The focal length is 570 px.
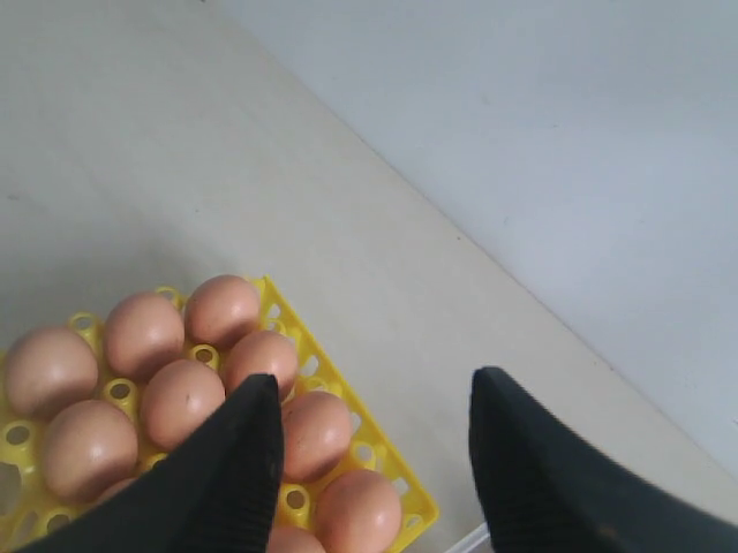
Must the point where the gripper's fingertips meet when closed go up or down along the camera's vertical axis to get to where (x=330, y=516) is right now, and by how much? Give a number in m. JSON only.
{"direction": "down", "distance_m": 0.096}

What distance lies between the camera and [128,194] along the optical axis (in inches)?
18.24

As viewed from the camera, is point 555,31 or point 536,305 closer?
point 555,31

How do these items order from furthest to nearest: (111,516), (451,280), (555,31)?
(451,280), (555,31), (111,516)

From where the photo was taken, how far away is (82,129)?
0.496m

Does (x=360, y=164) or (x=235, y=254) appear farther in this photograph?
(x=360, y=164)

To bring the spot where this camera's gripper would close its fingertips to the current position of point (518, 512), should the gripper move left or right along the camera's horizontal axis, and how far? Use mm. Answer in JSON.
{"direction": "right", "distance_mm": 22}

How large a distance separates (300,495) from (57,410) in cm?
12.7

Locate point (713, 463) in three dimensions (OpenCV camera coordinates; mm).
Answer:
(288, 176, 477)

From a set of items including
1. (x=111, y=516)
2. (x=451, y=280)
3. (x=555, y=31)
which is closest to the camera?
(x=111, y=516)

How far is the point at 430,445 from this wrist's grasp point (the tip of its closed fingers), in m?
0.299

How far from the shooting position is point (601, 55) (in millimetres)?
415

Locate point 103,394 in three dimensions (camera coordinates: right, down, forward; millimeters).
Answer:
(-139, 75, 301)

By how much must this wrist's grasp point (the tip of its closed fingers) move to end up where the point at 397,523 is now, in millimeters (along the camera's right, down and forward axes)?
(13, 100, 162)

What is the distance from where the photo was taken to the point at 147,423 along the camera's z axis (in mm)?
287

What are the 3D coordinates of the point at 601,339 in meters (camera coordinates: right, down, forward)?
(0.208, 0.077, 0.508)

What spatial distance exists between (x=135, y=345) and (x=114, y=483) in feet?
0.235

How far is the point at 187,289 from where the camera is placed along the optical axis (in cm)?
41.8

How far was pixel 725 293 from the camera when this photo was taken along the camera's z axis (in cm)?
41.3

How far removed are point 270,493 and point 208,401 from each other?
7.70 inches

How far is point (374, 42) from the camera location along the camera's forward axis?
1.873ft

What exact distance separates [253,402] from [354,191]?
1.544 feet

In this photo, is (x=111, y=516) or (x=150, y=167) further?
(x=150, y=167)

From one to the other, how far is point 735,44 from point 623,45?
2.77 inches

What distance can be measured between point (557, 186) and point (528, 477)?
432 mm

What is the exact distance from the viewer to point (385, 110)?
1.935 feet

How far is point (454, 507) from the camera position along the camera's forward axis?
1.222ft
